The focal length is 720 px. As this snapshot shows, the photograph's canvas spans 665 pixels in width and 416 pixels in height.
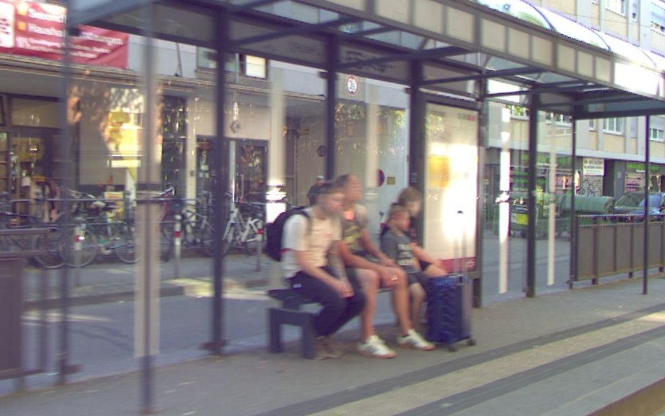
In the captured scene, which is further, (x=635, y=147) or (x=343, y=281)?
(x=635, y=147)

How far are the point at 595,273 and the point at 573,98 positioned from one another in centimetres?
291

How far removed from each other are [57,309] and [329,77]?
453cm

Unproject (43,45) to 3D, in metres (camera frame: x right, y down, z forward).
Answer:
(-5.15, -2.80, 12.13)

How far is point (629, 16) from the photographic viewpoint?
3794cm

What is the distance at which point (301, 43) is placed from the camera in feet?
19.5

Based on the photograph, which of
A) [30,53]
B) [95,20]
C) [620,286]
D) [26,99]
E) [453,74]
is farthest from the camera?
[26,99]

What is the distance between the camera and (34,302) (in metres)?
8.34

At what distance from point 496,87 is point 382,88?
6.52ft

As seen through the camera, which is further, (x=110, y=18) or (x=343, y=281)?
(x=343, y=281)

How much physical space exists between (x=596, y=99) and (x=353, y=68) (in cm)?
466

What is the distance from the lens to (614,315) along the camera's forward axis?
756cm

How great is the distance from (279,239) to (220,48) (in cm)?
145

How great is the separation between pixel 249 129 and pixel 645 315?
12119mm

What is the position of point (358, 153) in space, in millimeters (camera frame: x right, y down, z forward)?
(794, -1793, 24951)

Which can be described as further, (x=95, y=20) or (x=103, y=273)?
(x=103, y=273)

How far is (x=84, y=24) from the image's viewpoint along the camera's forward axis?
4.36 metres

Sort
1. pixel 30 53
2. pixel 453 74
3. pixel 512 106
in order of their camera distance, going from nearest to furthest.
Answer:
pixel 453 74 < pixel 512 106 < pixel 30 53

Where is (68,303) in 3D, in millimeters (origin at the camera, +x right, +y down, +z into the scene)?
(-3326, 1174, 8677)

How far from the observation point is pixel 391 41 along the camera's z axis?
22.5ft

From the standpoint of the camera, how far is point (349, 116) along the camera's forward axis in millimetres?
25159

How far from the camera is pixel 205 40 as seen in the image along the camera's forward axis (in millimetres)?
5160

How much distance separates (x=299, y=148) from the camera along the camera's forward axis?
26571 millimetres
